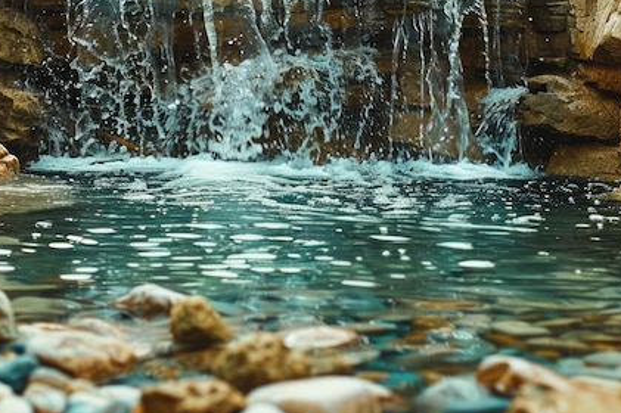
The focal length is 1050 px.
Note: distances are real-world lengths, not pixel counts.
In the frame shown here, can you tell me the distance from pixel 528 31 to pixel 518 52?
23 cm

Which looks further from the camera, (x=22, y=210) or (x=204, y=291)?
(x=22, y=210)

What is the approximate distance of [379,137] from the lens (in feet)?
34.1

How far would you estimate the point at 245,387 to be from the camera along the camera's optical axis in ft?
8.34

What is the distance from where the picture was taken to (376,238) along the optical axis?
5226mm

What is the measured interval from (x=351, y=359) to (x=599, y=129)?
7.26 m

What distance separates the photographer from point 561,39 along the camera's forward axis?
10.4m

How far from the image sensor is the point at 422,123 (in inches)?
407

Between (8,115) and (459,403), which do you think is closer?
(459,403)

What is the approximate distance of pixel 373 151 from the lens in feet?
34.1

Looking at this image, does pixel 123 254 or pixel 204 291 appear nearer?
pixel 204 291

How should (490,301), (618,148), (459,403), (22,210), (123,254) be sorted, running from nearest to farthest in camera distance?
(459,403) < (490,301) < (123,254) < (22,210) < (618,148)

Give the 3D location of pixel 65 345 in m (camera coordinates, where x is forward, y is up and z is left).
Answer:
(2.81, -0.37, 0.66)

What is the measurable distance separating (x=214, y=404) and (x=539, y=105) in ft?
26.4

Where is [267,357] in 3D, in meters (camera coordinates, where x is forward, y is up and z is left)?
(2.57, -0.37, 0.10)

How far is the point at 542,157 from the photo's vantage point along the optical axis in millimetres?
10166

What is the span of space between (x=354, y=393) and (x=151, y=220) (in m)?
3.58

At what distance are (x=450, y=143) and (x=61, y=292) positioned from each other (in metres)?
6.96

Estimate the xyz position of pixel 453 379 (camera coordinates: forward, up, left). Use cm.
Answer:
(262, -43, -36)

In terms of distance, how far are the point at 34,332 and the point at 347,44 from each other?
759 cm

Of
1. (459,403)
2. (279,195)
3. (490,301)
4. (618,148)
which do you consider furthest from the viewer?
(618,148)

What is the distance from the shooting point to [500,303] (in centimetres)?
368

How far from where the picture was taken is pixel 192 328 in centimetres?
298
